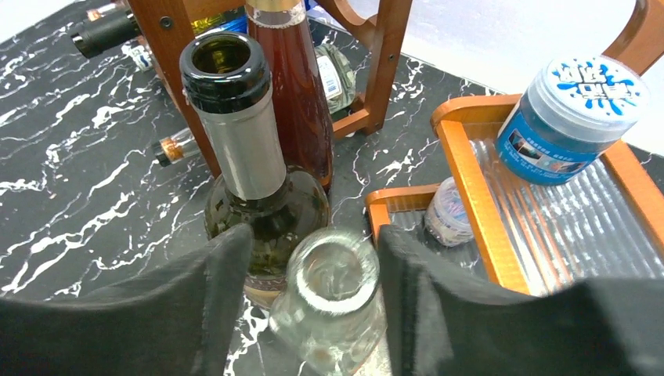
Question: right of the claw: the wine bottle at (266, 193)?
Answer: no

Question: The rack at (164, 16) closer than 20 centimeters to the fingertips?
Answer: yes

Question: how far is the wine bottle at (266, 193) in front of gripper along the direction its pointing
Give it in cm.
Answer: 1.9

